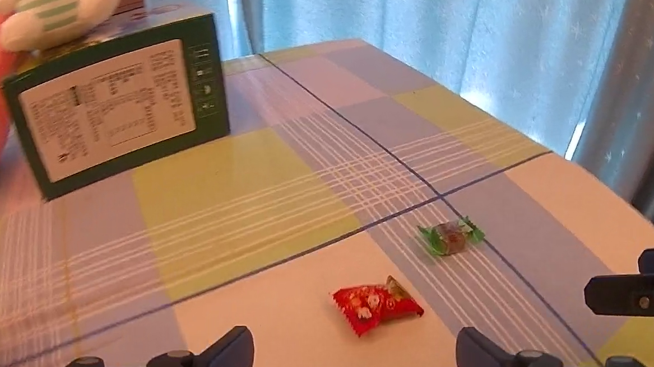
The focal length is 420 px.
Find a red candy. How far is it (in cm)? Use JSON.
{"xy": [365, 306], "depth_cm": 24.4}
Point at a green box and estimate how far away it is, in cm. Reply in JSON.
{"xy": [125, 97], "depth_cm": 31.7}
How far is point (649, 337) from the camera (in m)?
0.240
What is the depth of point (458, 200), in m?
0.340
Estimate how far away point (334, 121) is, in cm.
42.7
